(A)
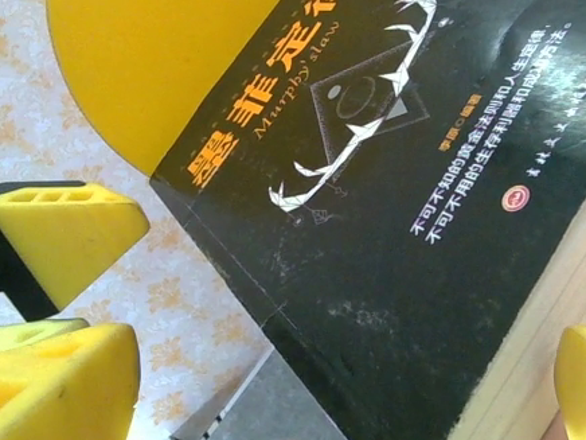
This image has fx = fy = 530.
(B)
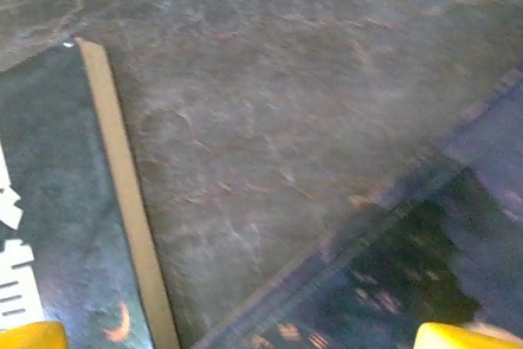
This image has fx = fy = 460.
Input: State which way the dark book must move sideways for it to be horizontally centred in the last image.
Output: Right.
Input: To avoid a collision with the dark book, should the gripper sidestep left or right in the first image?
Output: Left.
